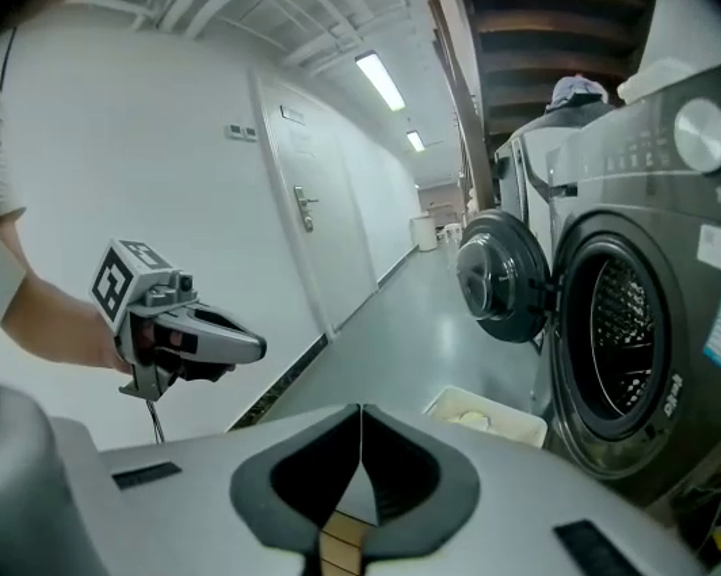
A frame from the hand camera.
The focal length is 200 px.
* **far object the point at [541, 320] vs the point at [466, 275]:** point at [466, 275]
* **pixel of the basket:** [487, 419]
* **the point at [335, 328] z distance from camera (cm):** 165
